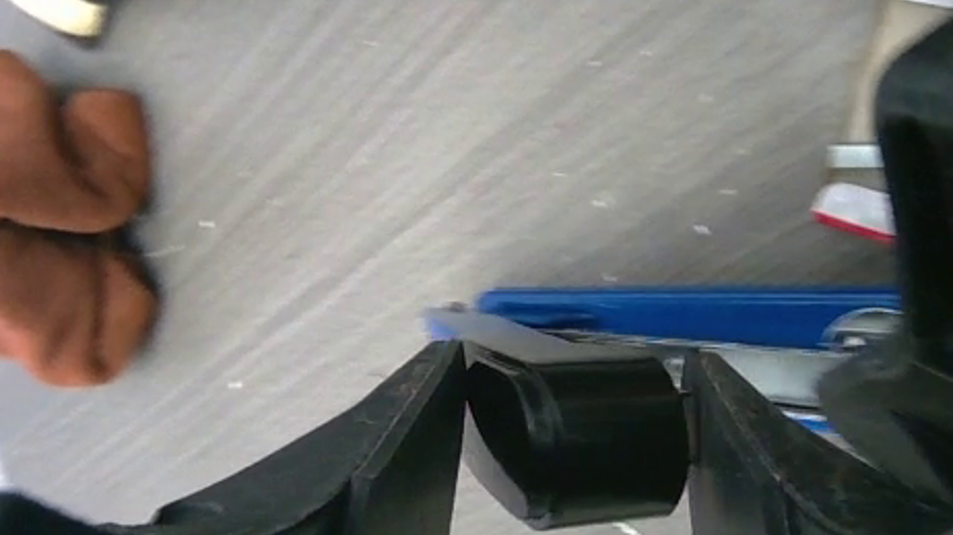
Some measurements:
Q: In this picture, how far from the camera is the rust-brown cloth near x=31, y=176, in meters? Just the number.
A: 0.33
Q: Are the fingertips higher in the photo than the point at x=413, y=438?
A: yes
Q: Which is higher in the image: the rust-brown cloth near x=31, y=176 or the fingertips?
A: the rust-brown cloth near x=31, y=176
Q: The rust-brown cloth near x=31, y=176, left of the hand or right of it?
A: left
